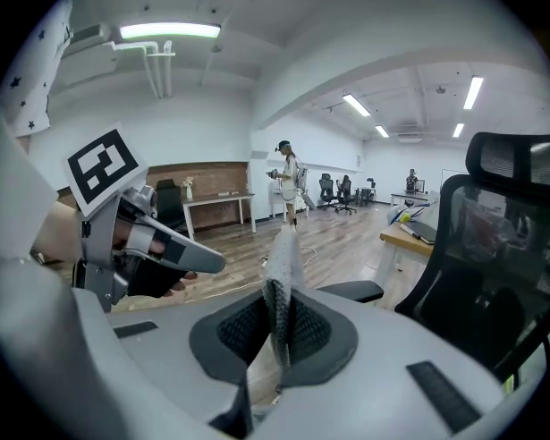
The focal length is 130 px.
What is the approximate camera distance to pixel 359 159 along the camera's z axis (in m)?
5.21

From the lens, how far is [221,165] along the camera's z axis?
2.63 m

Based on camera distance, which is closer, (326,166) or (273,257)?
(273,257)

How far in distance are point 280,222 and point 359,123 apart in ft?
15.39

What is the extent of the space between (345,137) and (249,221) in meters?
4.84

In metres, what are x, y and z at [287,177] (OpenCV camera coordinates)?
(0.205, -0.703, 2.157)

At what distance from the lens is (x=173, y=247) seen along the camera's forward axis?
10.7cm

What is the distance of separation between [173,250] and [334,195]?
16.168 ft

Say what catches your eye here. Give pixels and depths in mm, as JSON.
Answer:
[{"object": "grey cloth", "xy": [283, 275], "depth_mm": 84}]

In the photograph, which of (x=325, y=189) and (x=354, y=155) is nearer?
(x=325, y=189)

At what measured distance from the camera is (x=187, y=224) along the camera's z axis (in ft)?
6.13

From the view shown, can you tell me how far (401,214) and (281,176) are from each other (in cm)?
183.5

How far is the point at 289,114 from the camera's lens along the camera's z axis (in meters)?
3.00

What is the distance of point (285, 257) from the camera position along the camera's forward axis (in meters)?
0.10

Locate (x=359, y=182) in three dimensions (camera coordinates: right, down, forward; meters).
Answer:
(4.066, -1.785, 5.672)

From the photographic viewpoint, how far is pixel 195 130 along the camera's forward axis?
6.819 ft

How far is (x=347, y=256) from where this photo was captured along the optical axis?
5.348 feet

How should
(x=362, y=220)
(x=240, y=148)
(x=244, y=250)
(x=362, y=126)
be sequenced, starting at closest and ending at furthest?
(x=244, y=250), (x=240, y=148), (x=362, y=220), (x=362, y=126)
